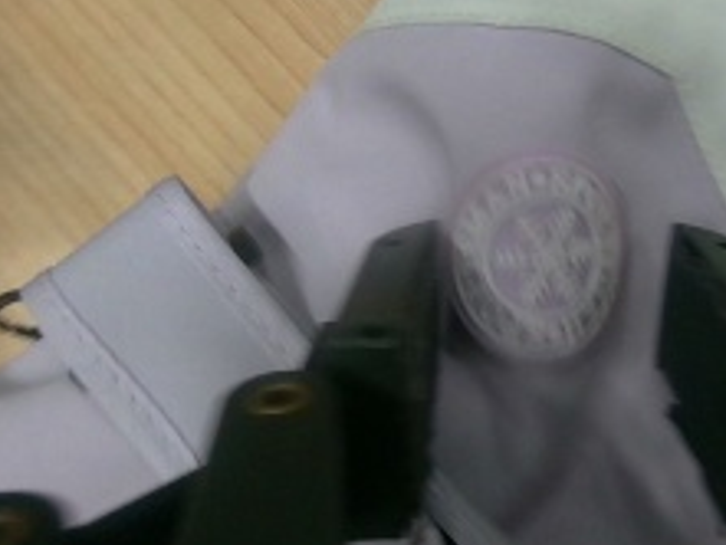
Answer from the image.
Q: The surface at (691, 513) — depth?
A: 8.5 centimeters
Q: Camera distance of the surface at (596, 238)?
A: 8.7 centimeters
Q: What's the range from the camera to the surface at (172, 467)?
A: 9.7 centimeters
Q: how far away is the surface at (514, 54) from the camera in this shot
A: 10.4 centimeters
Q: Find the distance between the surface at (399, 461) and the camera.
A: 7.3 centimeters
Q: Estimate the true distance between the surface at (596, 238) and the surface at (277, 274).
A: 4.3 centimeters
